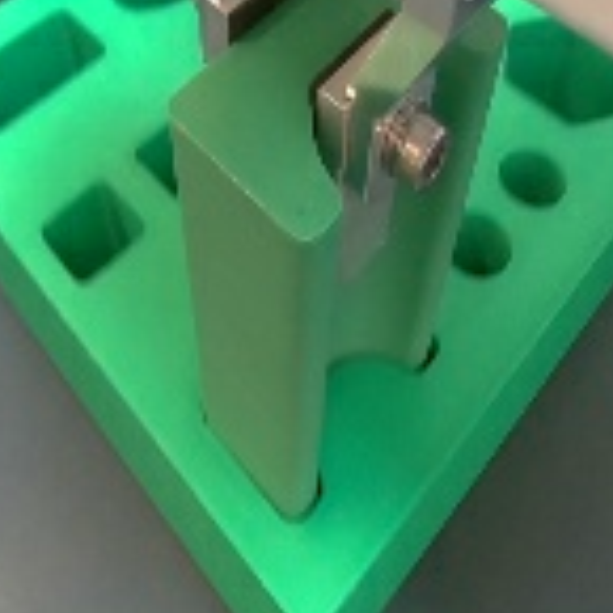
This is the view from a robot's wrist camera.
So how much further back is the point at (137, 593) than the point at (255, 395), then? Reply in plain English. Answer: The point at (137, 593) is 2.3 in farther back.
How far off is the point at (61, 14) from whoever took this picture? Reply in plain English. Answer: Roughly 10.6 in from the viewpoint.
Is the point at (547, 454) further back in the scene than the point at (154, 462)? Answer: Yes
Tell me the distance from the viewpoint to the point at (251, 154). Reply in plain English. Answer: That's 4.4 in.
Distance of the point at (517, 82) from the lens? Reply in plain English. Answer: It's about 11.3 in away.
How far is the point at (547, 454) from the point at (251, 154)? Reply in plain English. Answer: 6.4 in or so.
